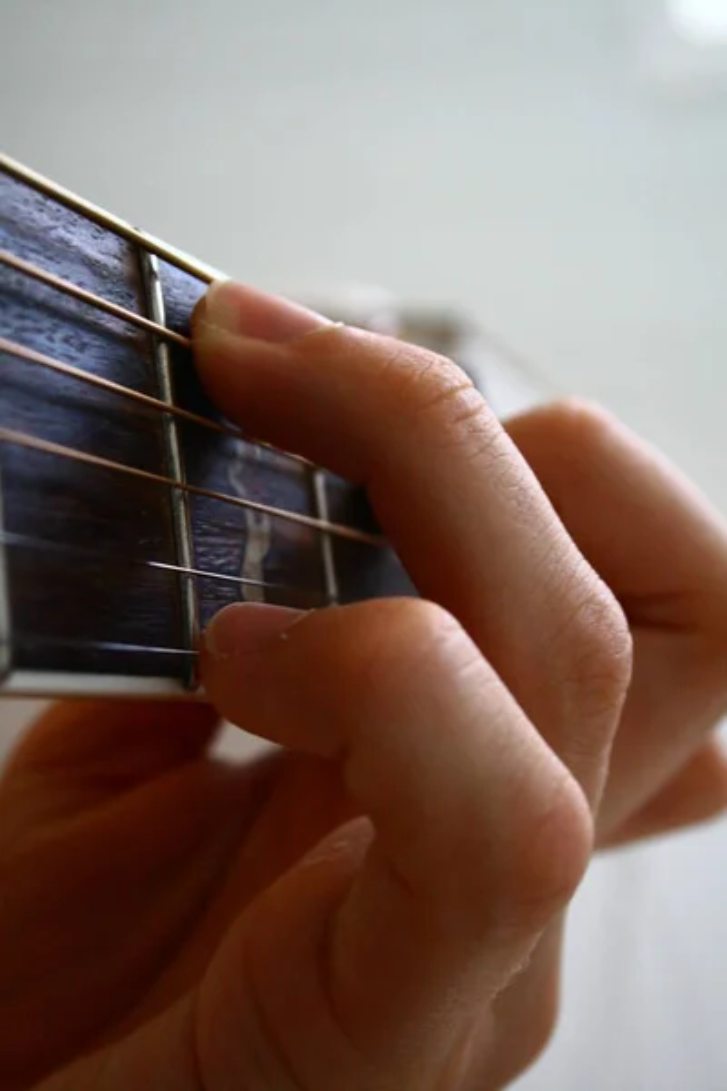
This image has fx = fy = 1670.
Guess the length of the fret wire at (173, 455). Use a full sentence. The length of the fret wire at (173, 455) is about 46 millimeters.
